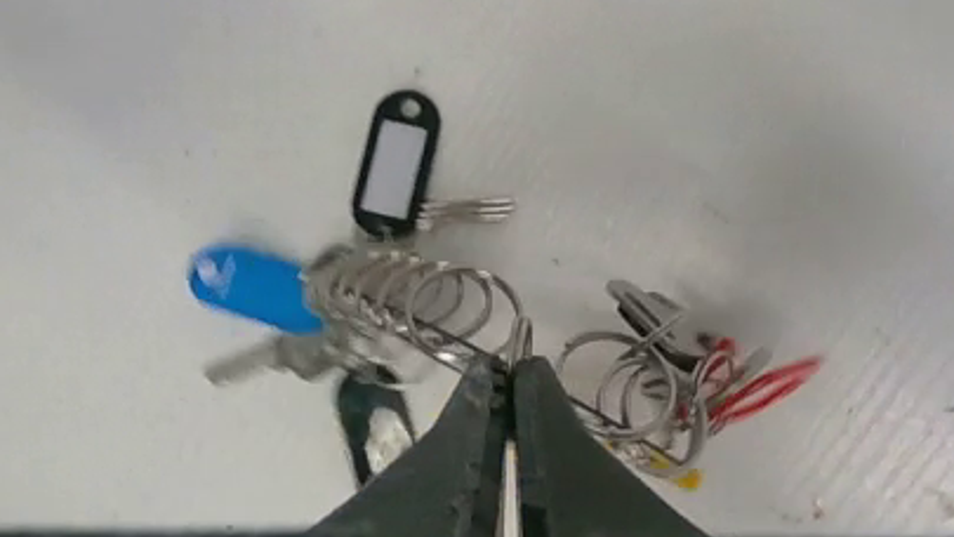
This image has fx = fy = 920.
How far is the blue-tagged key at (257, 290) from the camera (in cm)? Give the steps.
Actual size ~ 2.2 cm
Opposite edges: (249, 317), (270, 254)
Size in the image = sqrt((270 - 249)**2 + (317 - 254)**2) = 66 px
Distance = focal length * actual size / size in the image = 920 * 2.2 / 66 = 30.7 cm
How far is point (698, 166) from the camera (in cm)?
27.6
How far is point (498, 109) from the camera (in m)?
0.293
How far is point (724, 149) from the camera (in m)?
0.274
